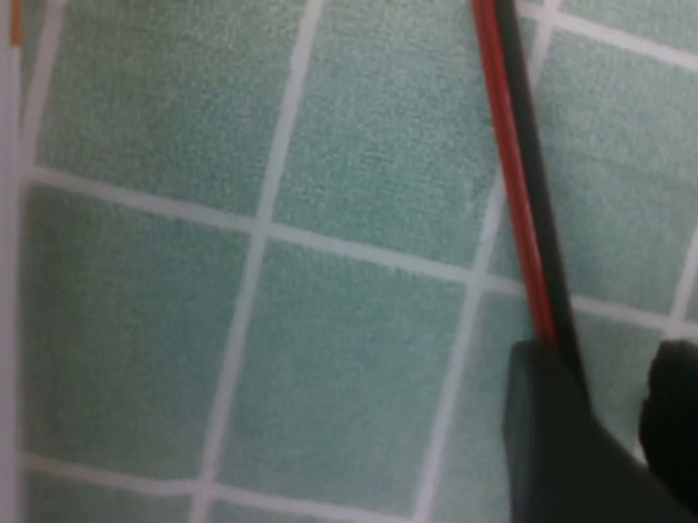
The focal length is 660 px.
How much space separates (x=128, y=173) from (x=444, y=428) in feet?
0.242

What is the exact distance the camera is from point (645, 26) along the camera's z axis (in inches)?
4.80

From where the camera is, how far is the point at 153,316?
0.117m

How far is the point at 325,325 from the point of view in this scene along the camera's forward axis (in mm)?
120

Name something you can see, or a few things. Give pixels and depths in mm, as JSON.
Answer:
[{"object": "pen", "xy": [513, 163], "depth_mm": 119}]

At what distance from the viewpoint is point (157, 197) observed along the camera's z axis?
0.115 metres

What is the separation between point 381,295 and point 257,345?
0.024m

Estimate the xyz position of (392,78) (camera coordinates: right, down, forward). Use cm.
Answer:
(0.9, -3.4, 11.7)

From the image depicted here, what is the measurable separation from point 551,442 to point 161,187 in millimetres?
75

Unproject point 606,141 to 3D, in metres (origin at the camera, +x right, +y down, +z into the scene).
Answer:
(0.049, -0.024, 0.122)

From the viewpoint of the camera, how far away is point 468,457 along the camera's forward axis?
126mm

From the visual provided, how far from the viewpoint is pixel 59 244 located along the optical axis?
0.114m

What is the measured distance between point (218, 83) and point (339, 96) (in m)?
0.021

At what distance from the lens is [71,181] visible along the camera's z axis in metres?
0.113

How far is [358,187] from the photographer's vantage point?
118mm
